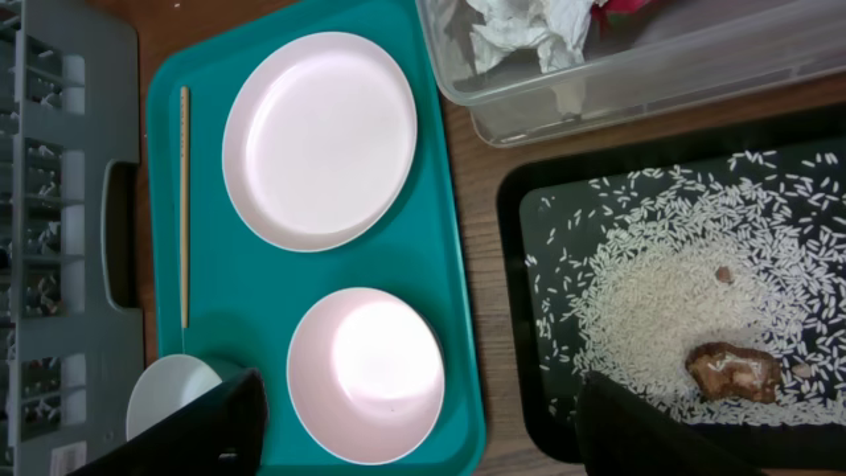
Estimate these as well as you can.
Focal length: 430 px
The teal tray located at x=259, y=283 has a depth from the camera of 0.39 m.
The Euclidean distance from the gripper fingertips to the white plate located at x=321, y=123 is 0.32 m.
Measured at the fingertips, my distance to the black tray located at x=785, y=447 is 0.28 m.
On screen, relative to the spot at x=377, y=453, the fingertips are higher.
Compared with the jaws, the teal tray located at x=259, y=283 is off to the left.
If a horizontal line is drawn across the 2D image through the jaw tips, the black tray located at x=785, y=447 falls below it.
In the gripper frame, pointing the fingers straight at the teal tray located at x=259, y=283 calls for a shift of 0.15 m left and 0.13 m down.
